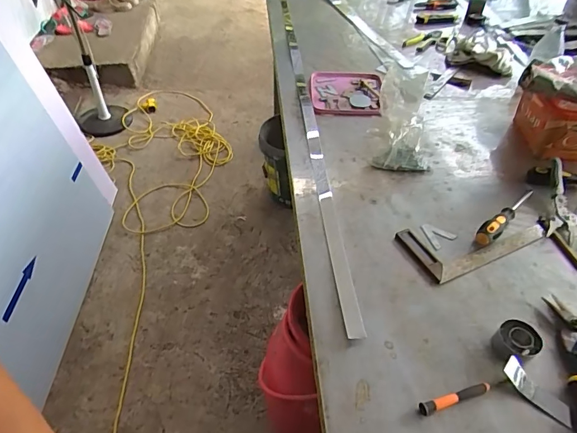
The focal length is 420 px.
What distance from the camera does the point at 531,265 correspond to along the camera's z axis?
0.681 metres

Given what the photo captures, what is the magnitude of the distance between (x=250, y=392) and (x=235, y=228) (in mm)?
689

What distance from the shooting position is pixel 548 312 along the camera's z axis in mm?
621

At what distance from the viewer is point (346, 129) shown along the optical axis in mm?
932

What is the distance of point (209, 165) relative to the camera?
1994mm

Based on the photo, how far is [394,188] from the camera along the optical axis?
820mm

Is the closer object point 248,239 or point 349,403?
point 349,403

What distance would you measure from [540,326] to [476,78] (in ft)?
2.699

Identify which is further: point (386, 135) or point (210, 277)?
point (210, 277)

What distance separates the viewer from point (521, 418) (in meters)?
0.515

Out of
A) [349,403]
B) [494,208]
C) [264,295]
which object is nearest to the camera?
[349,403]

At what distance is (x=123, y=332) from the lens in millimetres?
1409

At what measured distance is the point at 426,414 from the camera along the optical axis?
1.685ft

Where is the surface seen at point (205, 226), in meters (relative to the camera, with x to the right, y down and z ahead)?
(-0.352, 0.041, 1.772)

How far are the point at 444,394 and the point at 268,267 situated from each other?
3.782ft

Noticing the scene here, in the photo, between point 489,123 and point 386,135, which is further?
point 489,123

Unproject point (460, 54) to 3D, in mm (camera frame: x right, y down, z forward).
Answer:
(513, -481, 1252)

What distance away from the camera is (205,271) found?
160.3 centimetres

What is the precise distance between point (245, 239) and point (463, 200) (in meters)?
1.065

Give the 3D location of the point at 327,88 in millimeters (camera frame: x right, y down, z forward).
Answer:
(96, -316, 1039)

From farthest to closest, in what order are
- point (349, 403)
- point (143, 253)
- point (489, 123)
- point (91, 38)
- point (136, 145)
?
point (91, 38)
point (136, 145)
point (143, 253)
point (489, 123)
point (349, 403)

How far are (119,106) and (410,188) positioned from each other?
196.7cm

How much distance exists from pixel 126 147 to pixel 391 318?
1.835 m
